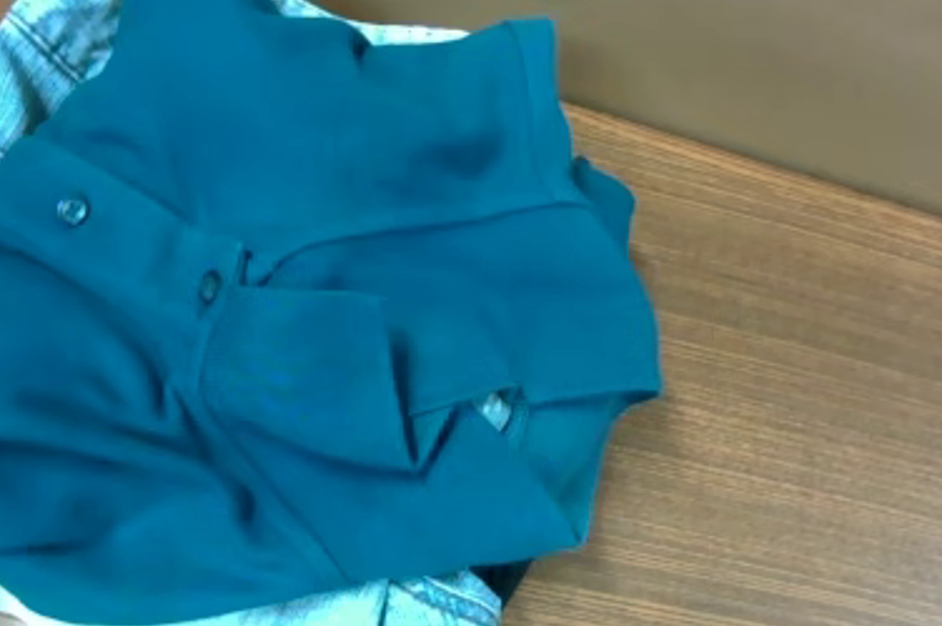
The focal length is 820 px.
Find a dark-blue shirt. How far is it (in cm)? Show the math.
Location: (269, 316)
Edges: (201, 616), (350, 26)
Apparent size = √((350 - 201)² + (616 - 26)²) = 609 px
True size ≈ 20.4 cm
Depth = focal length · true size / apparent size = 820 · 20.4 / 609 = 27.5 cm
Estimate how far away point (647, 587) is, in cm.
35.8
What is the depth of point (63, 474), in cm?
25.1
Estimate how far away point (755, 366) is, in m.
0.397
